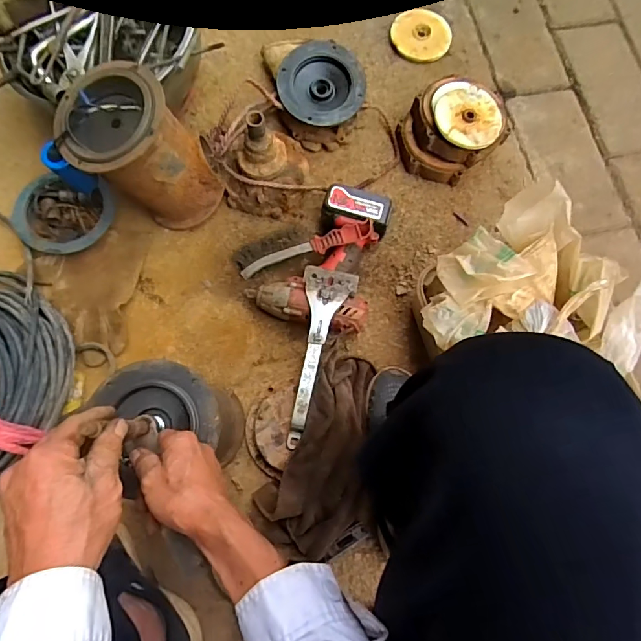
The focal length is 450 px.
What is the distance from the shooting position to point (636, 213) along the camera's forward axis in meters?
0.847

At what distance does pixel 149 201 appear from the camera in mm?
680

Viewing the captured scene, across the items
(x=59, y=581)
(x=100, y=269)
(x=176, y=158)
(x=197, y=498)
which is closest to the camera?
(x=59, y=581)

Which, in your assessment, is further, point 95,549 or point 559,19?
point 559,19

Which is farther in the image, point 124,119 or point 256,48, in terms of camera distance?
point 256,48

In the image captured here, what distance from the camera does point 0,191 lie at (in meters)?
0.770

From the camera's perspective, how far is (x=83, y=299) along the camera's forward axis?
72.7cm

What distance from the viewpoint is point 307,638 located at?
1.004ft

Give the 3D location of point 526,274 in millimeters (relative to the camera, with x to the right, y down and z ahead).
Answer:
(253, -57, 551)

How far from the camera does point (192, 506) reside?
381mm

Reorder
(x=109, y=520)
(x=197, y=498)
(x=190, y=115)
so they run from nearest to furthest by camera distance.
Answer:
(x=109, y=520) → (x=197, y=498) → (x=190, y=115)

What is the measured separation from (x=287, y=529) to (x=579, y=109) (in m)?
0.935

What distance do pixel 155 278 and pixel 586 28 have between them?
1.000m

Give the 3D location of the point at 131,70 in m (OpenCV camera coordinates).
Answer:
(-0.243, -0.322, 0.577)

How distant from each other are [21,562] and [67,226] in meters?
0.596

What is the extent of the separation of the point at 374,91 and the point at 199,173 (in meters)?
0.397

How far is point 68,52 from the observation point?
67.5cm

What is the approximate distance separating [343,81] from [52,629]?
806mm

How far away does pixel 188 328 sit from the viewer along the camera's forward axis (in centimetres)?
72.7

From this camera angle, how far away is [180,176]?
2.155 ft

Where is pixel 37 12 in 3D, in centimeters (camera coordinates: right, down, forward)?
(-41.7, -45.4, 66.0)

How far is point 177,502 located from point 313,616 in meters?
0.146
